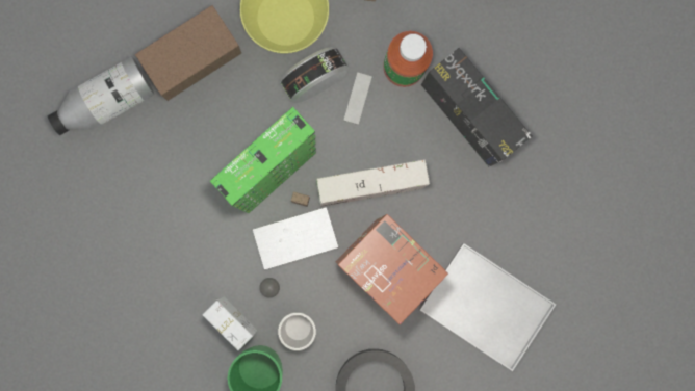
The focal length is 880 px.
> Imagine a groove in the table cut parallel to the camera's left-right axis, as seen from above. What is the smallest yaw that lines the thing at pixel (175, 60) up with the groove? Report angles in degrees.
33
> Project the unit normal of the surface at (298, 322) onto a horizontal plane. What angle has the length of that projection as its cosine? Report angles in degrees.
89
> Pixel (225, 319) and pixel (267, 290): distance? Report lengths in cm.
8
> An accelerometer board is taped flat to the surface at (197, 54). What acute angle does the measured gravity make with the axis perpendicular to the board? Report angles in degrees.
0
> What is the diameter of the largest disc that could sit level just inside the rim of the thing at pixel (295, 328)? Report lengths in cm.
4
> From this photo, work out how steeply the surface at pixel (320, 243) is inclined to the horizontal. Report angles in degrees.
0
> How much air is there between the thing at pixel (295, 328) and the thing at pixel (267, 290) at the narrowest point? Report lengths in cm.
3
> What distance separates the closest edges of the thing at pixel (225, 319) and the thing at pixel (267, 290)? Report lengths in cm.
4
